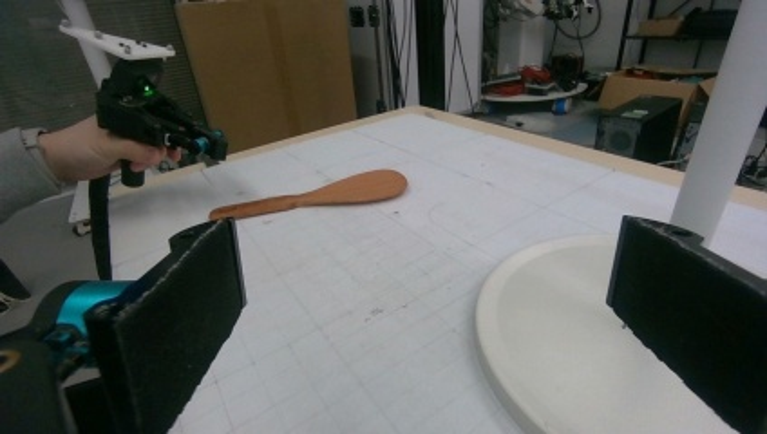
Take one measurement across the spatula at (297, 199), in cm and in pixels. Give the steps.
Real size ≈ 22.7 cm
Edge pixels: (208, 214), (406, 181)
Size in pixels = √((406 − 208)² + (214 − 181)²) = 201 px
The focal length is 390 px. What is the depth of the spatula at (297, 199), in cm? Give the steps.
Distance from the camera = focal length × real size ÷ size in pixels = 390 × 22.7 ÷ 201 = 44.0 cm
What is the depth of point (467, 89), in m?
2.022
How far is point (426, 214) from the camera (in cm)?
39.9
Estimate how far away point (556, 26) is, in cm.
362.0
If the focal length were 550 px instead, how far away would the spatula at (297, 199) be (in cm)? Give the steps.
Distance from the camera = focal length × real size ÷ size in pixels = 550 × 22.7 ÷ 201 = 62.1 cm
